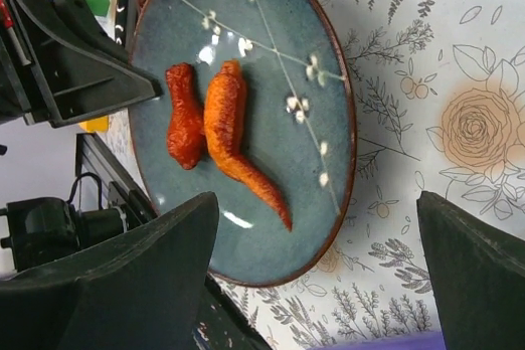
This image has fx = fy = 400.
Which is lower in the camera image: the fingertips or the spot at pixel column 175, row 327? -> The spot at pixel column 175, row 327 is lower in the camera image.
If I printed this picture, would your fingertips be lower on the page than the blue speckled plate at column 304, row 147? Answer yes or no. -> Yes.
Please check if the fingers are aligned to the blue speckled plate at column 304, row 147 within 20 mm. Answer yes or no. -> No.
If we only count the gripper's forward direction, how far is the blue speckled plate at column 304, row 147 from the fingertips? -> 66 mm more.
